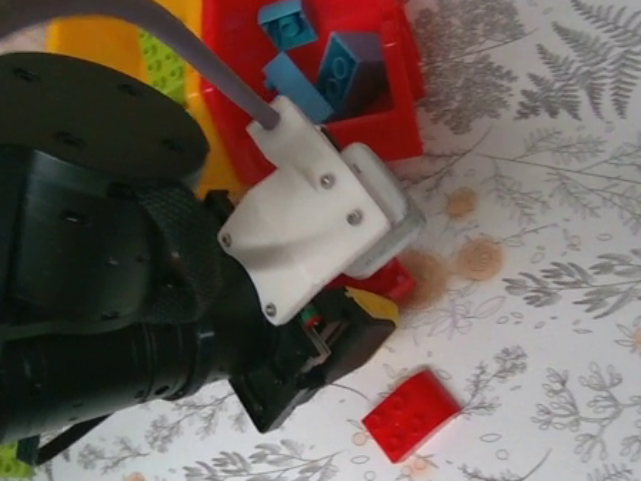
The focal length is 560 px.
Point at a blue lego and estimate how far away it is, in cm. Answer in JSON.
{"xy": [287, 19], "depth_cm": 38.4}
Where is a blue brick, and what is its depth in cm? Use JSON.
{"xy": [353, 70], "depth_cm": 35.3}
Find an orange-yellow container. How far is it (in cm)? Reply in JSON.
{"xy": [100, 40], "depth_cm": 40.5}
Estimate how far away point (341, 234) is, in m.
0.21
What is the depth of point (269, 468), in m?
0.35
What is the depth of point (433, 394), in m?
0.32
